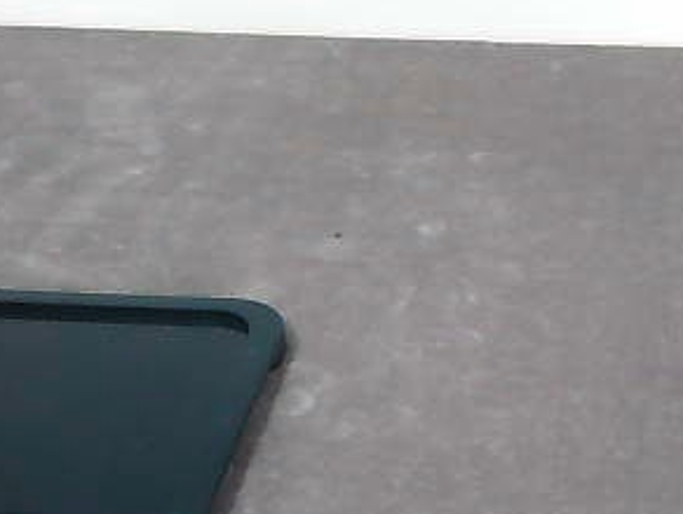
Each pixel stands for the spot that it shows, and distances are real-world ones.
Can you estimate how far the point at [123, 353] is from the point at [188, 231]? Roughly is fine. 11 centimetres
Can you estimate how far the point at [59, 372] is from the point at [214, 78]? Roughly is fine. 32 centimetres
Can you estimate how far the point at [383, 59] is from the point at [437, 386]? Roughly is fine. 37 centimetres
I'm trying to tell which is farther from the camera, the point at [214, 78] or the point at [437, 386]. the point at [214, 78]
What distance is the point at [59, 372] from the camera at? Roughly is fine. 38 centimetres
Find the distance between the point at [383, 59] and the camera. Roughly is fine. 69 centimetres
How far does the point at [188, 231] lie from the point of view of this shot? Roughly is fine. 48 centimetres
